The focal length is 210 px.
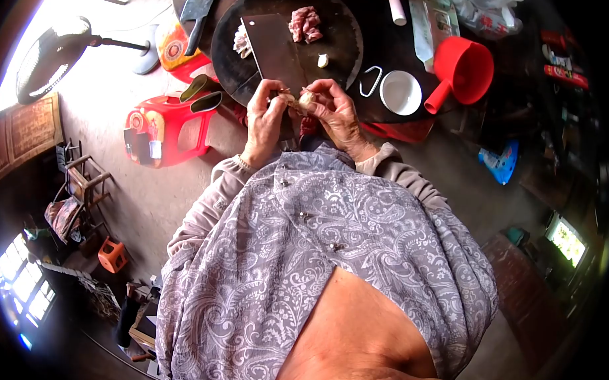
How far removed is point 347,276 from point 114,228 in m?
2.536

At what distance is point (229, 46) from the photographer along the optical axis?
15.12 inches

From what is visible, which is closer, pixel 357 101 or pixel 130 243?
pixel 357 101

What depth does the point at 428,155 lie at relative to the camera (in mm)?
1394

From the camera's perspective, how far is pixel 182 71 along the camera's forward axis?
27.60 inches

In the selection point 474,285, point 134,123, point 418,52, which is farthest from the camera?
point 134,123

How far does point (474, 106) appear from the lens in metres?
0.972

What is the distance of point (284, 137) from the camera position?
0.337m

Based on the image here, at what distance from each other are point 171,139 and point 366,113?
844mm

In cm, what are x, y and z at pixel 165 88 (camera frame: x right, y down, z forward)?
(-92.1, -67.6, 100.8)

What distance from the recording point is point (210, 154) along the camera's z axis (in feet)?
4.120

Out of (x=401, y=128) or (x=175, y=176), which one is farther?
(x=175, y=176)

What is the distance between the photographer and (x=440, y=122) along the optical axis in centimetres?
122.7

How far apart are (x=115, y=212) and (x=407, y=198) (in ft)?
7.672

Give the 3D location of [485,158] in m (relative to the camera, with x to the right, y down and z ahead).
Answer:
(1.574, -0.268, 1.232)

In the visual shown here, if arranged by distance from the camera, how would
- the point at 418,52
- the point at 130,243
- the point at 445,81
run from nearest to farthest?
the point at 445,81, the point at 418,52, the point at 130,243

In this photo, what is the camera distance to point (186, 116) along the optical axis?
0.811 metres

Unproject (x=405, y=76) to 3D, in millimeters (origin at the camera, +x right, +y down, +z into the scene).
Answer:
(270, -298, 429)

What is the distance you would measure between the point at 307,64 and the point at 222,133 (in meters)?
0.936

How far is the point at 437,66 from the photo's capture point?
0.402 meters

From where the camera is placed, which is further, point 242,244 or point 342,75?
point 342,75

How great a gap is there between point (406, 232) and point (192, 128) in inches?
53.53

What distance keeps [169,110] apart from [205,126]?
12.61 inches
